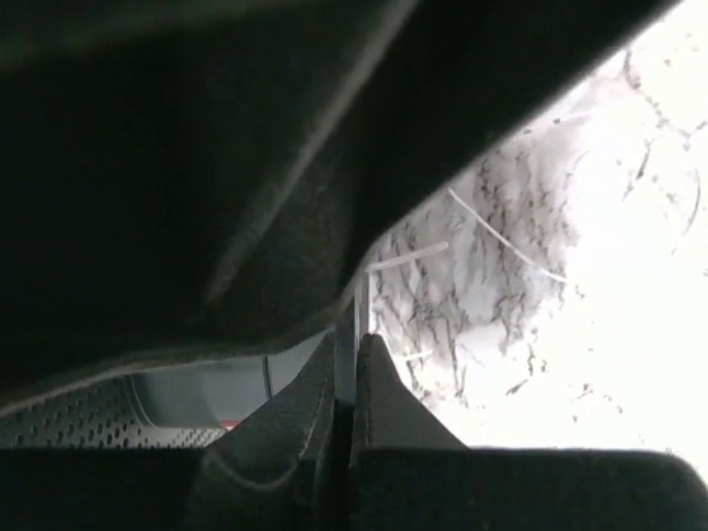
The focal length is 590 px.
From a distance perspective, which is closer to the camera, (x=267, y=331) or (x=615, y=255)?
(x=267, y=331)

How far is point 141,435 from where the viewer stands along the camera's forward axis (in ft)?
0.559

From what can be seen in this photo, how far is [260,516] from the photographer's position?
4.5cm

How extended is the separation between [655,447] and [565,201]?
0.409ft

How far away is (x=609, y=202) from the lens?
261 mm

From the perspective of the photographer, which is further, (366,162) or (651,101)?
(651,101)

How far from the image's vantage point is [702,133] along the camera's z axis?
0.238 metres

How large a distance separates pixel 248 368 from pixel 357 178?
0.365 ft

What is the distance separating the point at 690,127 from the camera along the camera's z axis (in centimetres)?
24.0

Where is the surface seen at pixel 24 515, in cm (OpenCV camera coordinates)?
(-1.7, 1.3, 3.2)

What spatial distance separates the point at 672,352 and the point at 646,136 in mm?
98

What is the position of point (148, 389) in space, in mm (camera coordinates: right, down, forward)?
(-58, 35, 168)

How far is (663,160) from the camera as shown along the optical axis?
9.73 inches

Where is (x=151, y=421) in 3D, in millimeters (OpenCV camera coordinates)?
(-59, 46, 175)

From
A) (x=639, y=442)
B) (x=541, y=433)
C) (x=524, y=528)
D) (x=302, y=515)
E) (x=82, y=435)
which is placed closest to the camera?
(x=524, y=528)

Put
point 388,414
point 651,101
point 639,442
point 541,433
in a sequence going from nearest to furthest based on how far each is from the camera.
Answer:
point 388,414 < point 651,101 < point 639,442 < point 541,433

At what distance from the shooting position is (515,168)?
278mm

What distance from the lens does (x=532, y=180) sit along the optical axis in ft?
0.905

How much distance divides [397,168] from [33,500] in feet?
0.143

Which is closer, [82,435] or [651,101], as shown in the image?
[82,435]

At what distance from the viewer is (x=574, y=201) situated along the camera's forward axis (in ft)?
0.881

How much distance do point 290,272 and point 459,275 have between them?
0.809 ft

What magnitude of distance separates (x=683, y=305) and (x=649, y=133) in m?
0.077
